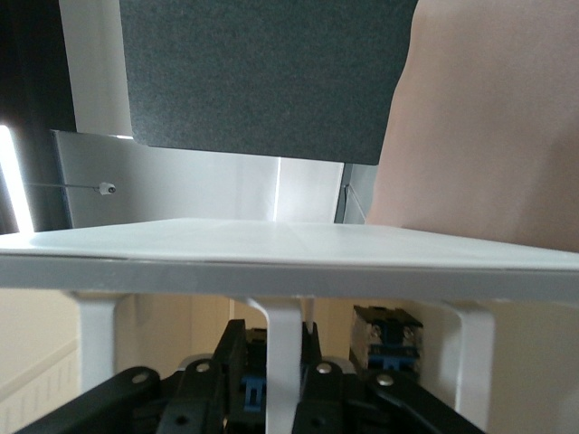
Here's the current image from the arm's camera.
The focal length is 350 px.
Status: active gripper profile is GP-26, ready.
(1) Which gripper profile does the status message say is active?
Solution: GP-26
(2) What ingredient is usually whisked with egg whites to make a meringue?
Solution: Sugar
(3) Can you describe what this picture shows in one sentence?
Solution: A close view along a flat white surface with white supports and black gripper parts below it, and a dark grey panel, a beige surface and a bright strip light above.
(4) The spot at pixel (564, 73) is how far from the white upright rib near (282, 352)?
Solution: Around 0.235m.
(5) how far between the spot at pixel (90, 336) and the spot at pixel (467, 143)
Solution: My estimate is 0.319m.
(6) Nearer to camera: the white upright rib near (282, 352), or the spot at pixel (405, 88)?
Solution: The white upright rib near (282, 352), by the look of it.
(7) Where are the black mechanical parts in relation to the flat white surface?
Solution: They are below the flat white surface in the picture.
